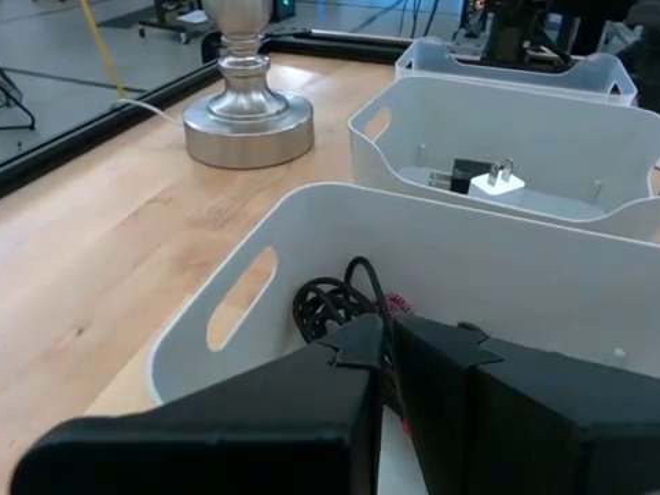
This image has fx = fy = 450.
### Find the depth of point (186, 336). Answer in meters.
0.153 m

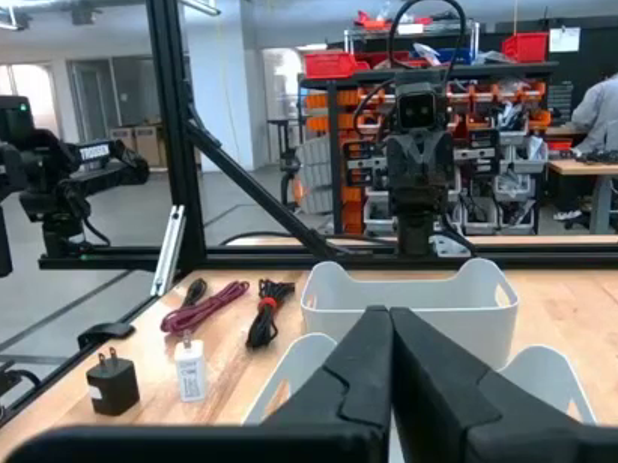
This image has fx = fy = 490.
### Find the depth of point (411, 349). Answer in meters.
0.081 m

